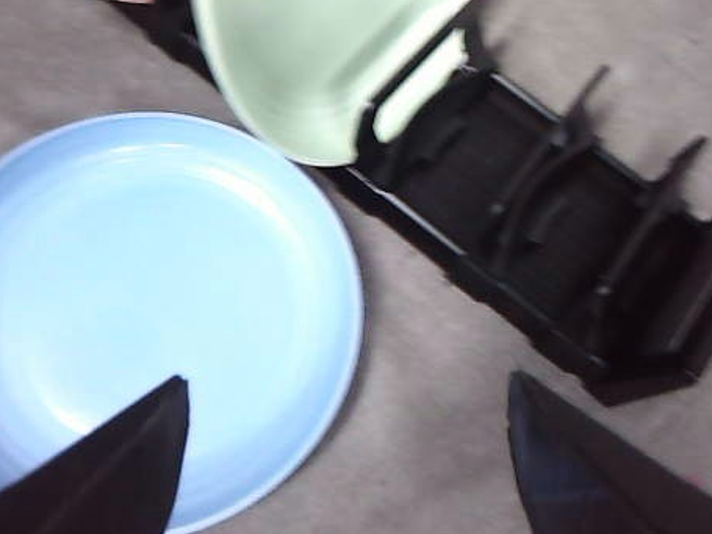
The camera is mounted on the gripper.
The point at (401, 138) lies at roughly 14.4 in from the camera.
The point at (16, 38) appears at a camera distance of 15.2 in.
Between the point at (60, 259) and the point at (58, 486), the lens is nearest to the point at (58, 486).
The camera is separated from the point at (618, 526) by 3.3 in.
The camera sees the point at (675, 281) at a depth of 14.3 in.
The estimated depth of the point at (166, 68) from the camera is 15.5 in.
